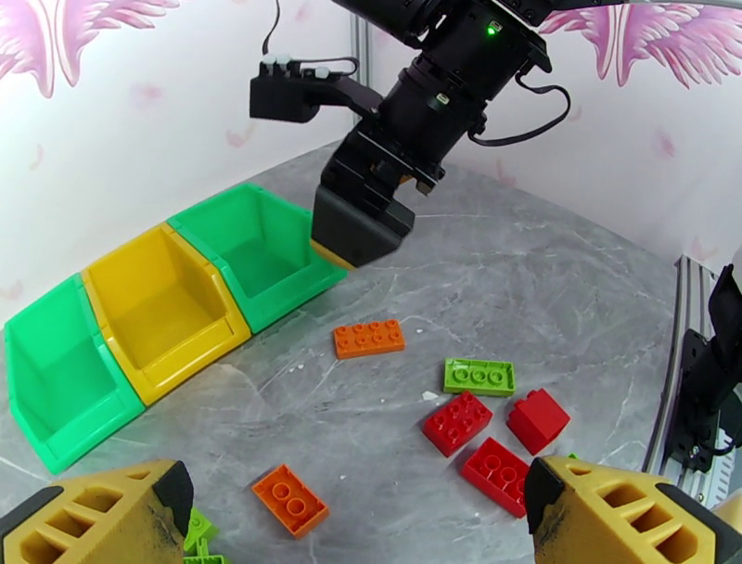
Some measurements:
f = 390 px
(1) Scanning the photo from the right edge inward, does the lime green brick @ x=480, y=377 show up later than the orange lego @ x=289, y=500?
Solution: No.
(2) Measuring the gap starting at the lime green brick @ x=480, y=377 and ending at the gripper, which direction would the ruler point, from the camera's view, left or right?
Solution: Left.
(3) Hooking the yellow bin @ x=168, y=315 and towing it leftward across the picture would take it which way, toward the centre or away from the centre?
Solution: Away from the centre.
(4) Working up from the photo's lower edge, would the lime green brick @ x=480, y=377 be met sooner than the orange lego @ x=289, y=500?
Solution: No.
